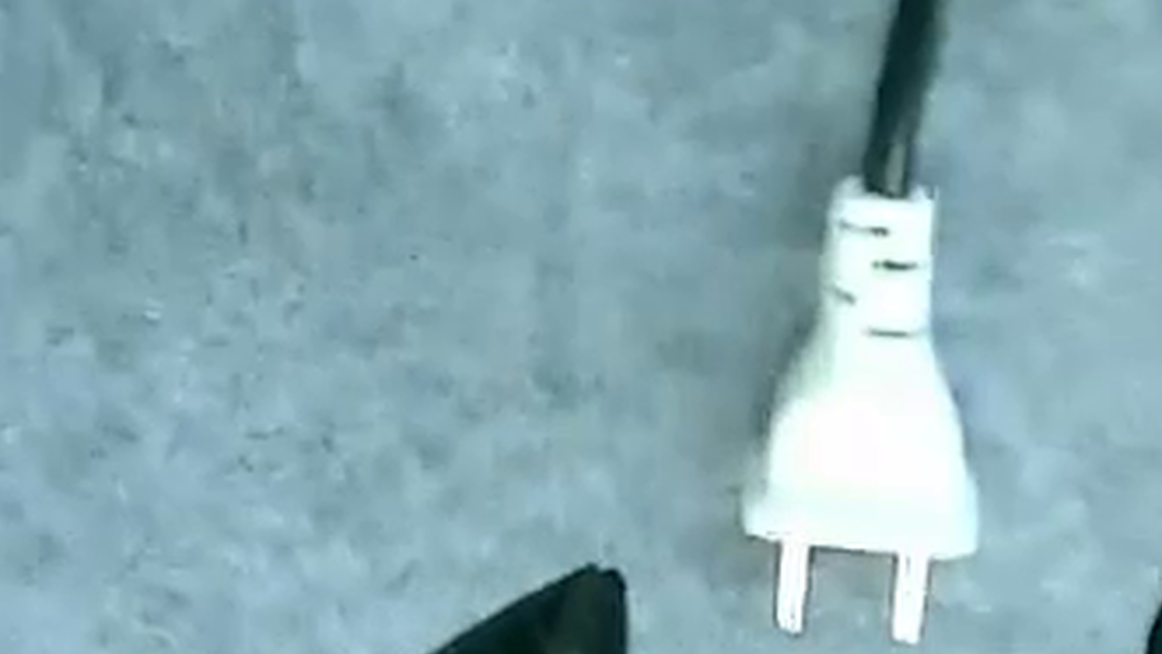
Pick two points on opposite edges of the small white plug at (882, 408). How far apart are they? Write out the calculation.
Physical span ~ 4.1 cm
Edge pixels: (854, 551), (925, 194)
Span in pixels = sqrt((925 - 854)**2 + (551 - 194)**2) = 364 px
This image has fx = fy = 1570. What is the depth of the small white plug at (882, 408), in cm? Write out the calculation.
Distance = focal length * physical span / span in pixels = 1570 * 4.1 / 364 = 17.7 cm
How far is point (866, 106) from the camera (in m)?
0.159
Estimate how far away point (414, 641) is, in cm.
19.0
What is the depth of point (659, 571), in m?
0.184
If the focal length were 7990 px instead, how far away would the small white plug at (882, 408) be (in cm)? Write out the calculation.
Distance = focal length * physical span / span in pixels = 7990 * 4.1 / 364 = 90.0 cm
